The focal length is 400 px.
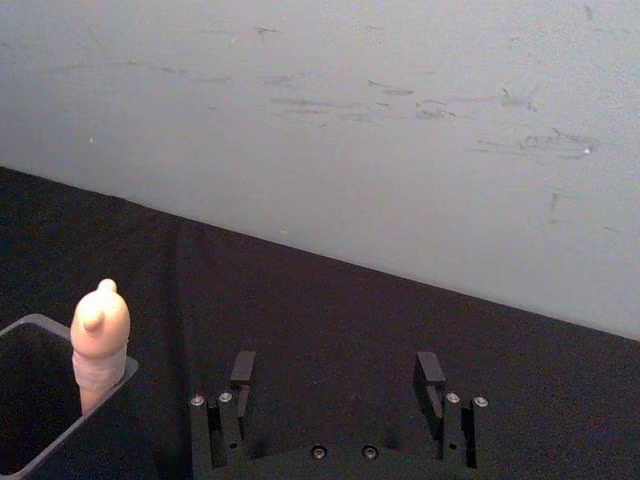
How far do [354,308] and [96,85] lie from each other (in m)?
0.404

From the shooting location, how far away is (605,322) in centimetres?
35.1

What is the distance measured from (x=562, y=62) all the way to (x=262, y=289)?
307 mm

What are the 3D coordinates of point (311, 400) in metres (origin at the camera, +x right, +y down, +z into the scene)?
(-0.005, 0.121, 0.297)

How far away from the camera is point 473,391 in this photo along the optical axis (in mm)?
301

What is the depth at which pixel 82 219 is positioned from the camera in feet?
1.606

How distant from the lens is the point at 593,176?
0.301 meters

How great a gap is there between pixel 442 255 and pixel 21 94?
23.14 inches

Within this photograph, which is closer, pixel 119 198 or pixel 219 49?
pixel 219 49

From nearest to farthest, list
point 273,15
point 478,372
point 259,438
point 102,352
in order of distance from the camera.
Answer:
point 102,352, point 259,438, point 478,372, point 273,15

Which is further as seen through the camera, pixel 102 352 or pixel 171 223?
pixel 171 223

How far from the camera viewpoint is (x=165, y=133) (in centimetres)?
46.0

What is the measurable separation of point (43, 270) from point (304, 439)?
32.3 cm

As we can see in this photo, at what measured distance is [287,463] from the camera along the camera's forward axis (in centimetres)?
10.3

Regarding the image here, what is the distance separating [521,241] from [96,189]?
548mm

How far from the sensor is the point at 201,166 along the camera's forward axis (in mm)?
462

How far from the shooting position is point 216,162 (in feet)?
1.474

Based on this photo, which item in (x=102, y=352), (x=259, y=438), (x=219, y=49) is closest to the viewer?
(x=102, y=352)

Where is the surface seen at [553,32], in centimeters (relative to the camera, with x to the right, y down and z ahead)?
(16.3, -14.4, 27.0)

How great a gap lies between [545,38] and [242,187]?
31.4 cm

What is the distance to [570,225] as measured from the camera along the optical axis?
324mm

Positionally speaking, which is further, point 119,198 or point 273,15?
point 119,198

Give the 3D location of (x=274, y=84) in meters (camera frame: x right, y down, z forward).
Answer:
(-0.041, -0.149, 0.375)
